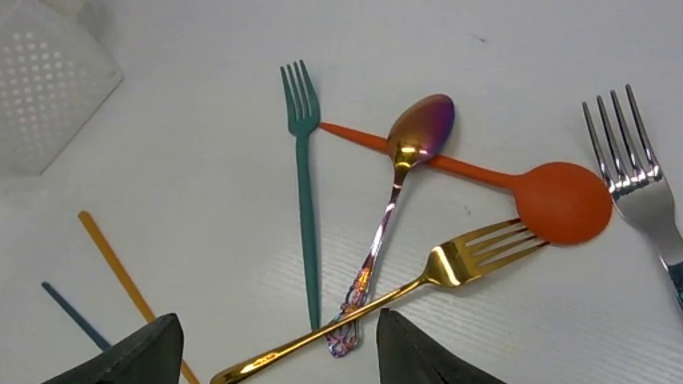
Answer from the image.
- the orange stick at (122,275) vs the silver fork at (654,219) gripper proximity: The silver fork
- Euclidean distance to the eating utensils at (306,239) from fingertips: 17.4 centimetres
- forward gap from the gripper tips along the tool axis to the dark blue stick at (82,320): 13.4 centimetres
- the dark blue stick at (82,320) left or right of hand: Left
